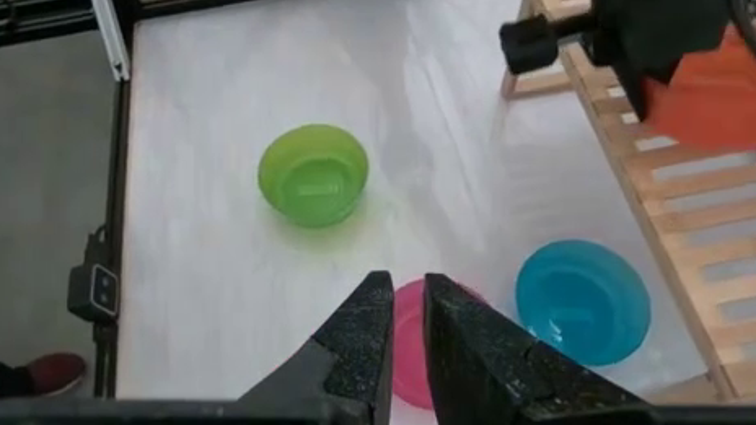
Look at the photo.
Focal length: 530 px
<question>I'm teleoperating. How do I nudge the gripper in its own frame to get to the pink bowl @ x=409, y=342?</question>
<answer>Right by 36mm, down by 258mm, forward by 349mm.</answer>
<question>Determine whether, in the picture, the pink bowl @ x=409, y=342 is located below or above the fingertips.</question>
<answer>Below.</answer>
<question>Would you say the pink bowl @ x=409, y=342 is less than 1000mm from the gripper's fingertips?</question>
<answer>Yes.</answer>
